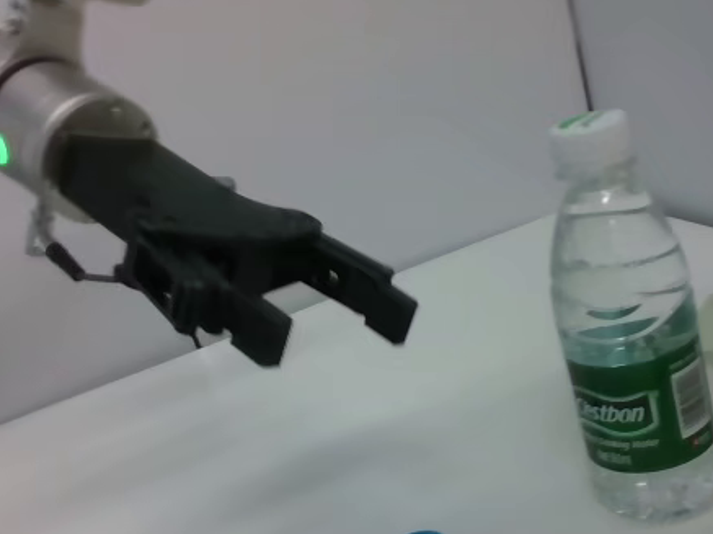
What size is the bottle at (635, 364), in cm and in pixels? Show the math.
Actual size ~ 18.1 cm
Opposite edges: (583, 114), (668, 518)
Apparent size = sqrt((668 - 583)**2 + (518 - 114)**2) = 413 px
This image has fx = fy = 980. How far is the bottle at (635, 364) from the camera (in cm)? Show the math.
Distance = focal length * actual size / apparent size = 980 * 18.1 / 413 = 42.9 cm
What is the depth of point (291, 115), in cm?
80.9
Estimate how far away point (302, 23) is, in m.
0.792
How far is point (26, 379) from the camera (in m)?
0.783
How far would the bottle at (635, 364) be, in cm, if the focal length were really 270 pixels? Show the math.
Distance = focal length * actual size / apparent size = 270 * 18.1 / 413 = 11.8 cm
